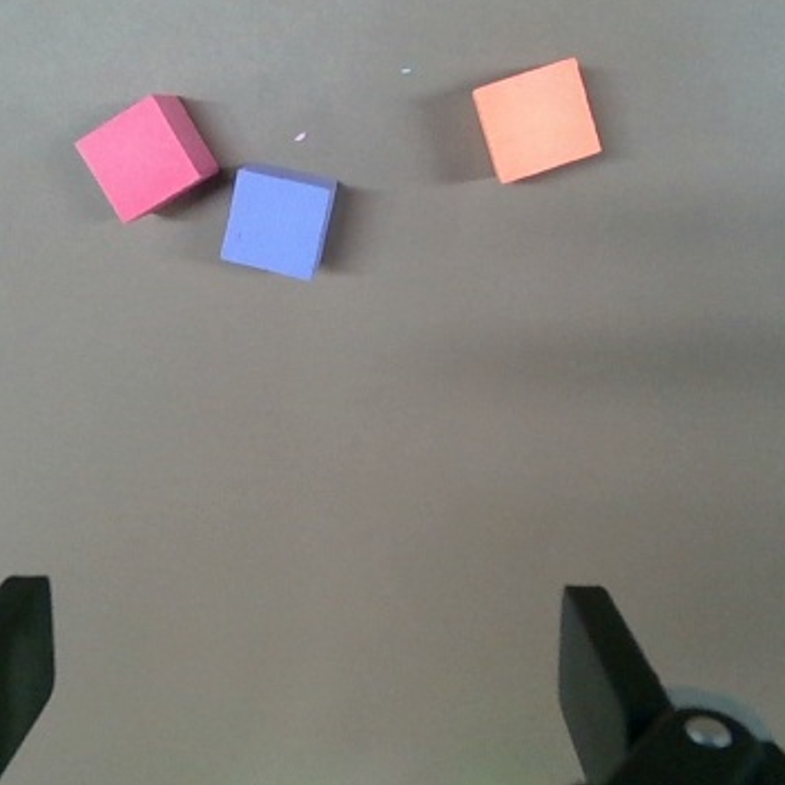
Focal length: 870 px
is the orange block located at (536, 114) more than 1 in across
Yes
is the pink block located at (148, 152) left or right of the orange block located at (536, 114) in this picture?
Left
